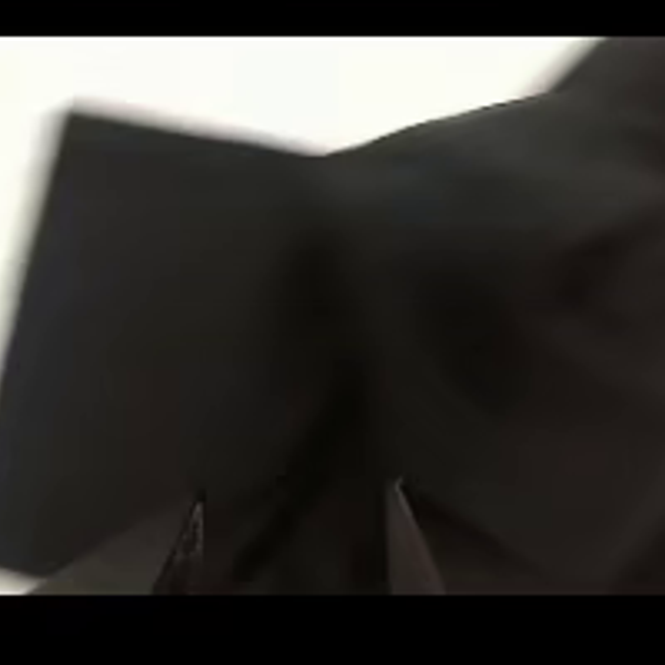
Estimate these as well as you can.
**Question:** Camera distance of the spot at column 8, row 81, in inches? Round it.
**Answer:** 12 inches.

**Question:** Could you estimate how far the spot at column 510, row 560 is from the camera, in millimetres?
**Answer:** 147 millimetres.

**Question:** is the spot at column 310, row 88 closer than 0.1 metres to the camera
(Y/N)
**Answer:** N.

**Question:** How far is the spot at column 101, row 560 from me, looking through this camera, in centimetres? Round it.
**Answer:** 14 centimetres.

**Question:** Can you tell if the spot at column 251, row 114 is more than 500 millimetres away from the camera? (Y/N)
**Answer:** N.

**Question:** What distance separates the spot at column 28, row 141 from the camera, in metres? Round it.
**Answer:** 0.31 metres.

